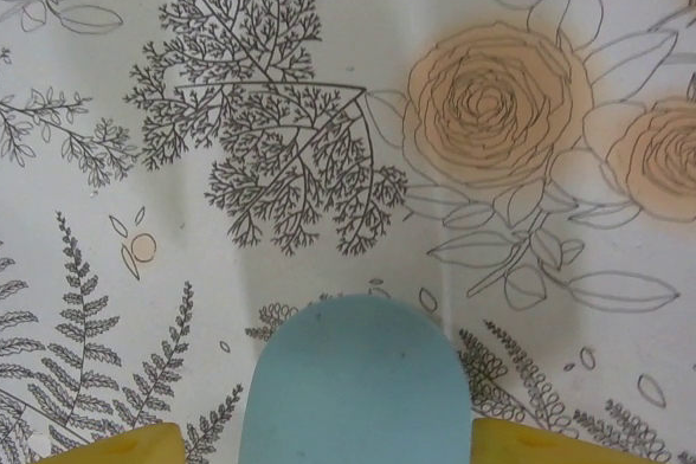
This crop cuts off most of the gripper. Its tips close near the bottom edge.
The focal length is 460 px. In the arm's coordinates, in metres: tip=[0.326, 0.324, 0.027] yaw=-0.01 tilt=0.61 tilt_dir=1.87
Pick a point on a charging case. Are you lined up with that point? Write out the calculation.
Charging case: pixel (347, 429)
Going straight down, the gripper lands at: (326, 444)
Error right in the picture ≈ 0.005 m
Error up in the picture ≈ 0.005 m
Picture right, in the arm's axes = (cos(yaw), sin(yaw)) = (cos(-0.01), sin(-0.01)) = (1.000, -0.010)
Picture up, in the arm's axes = (-sin(yaw), cos(yaw)) = (0.010, 1.000)
Move = error right * picture right + error up * picture up = 0.005 * (1.000, -0.010) + 0.005 * (0.010, 1.000) = (0.005, 0.005) m
Goal = tip + move = (0.326, 0.324) + (0.005, 0.005) = (0.331, 0.329) m
Length of the move = sqrt(0.005^2 + 0.005^2) = 0.007 m
Lined up (within 0.02 m)? 0.007 < 0.02, so yes
